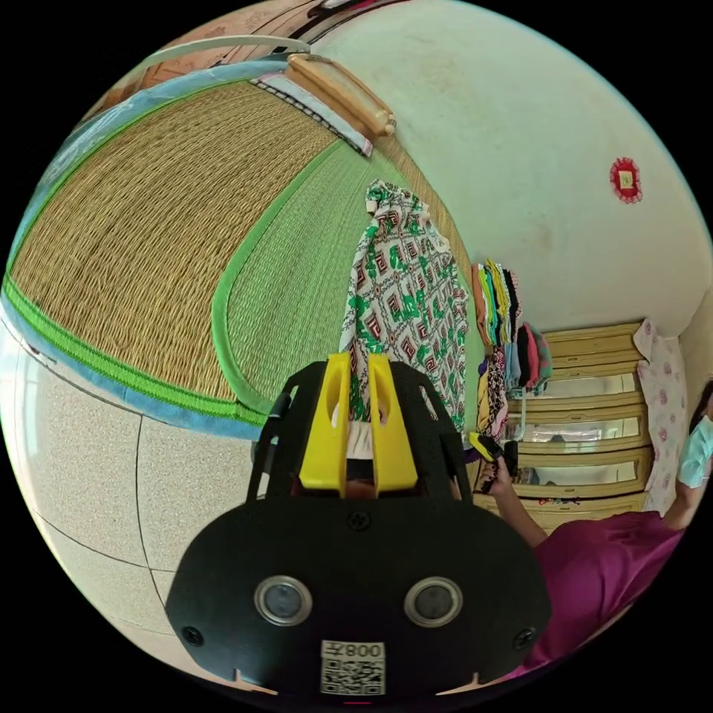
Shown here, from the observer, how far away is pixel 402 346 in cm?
46.0

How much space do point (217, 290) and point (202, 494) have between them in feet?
2.992

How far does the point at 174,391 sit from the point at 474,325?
1302 mm

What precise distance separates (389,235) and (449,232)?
0.723 metres

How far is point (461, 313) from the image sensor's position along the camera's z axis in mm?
825

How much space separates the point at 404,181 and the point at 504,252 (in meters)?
0.969

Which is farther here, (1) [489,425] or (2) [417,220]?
(1) [489,425]

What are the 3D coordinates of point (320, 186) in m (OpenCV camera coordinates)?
(-0.077, -0.350, 0.317)

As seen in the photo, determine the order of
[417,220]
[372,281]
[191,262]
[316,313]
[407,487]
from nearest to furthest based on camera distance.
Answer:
[407,487]
[191,262]
[316,313]
[372,281]
[417,220]

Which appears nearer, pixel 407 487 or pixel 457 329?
pixel 407 487

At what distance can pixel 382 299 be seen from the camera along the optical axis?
1.377 feet

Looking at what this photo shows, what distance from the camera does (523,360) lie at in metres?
1.468

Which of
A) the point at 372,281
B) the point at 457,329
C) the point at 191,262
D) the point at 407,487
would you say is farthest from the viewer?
the point at 457,329

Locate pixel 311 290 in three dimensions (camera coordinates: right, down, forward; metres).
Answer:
(-0.072, -0.110, 0.294)

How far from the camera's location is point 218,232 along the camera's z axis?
191 millimetres

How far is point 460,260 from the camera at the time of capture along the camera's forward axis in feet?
3.336

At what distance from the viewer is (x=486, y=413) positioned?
103.0 cm

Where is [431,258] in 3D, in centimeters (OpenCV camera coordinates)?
(25.7, -37.8, 66.3)

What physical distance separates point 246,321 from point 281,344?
2.08 inches

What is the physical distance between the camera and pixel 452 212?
0.969m

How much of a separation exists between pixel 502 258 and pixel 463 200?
54.8 centimetres

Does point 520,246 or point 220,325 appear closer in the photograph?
point 220,325

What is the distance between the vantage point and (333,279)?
1.079 feet
